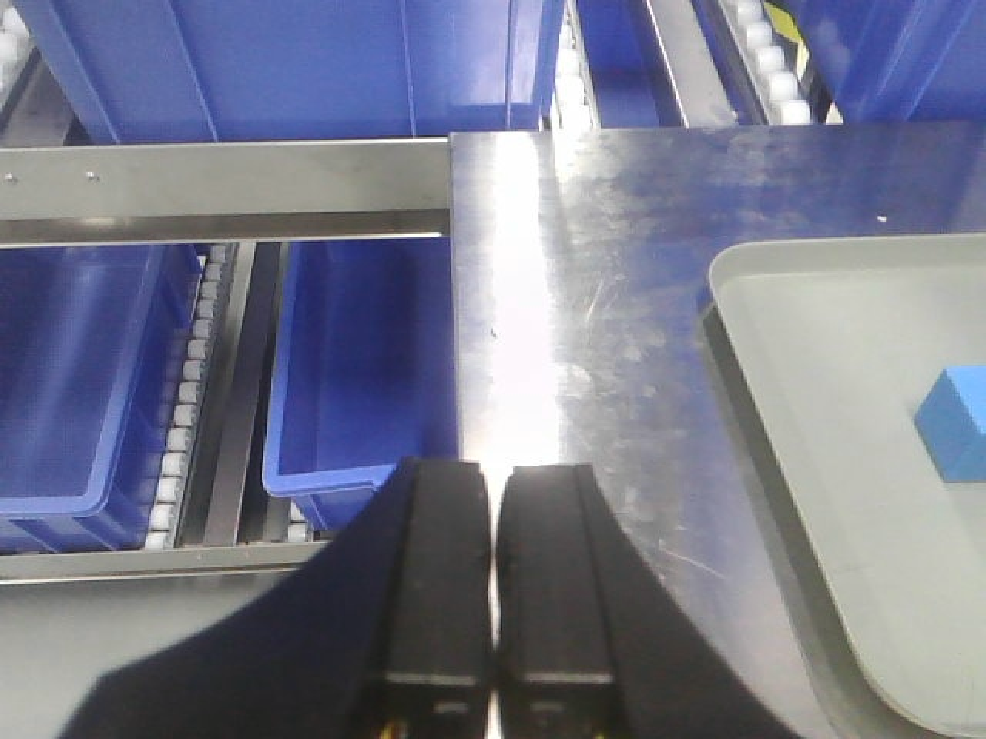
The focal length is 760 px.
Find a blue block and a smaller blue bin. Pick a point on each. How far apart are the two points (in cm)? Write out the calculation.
Blue block: pixel (949, 419), depth ≈ 31.2 cm
Smaller blue bin: pixel (364, 361), depth ≈ 102.6 cm
Gap across the image ≈ 34.5 cm
Depth gap = 102.6 - 31.2 = 71.4 cm
Total distance = √(gap across the image² + depth gap²) = √(34.5² + 71.4²) = 79.3 cm
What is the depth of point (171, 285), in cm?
100.4
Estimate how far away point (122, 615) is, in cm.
99.9
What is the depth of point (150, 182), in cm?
53.7
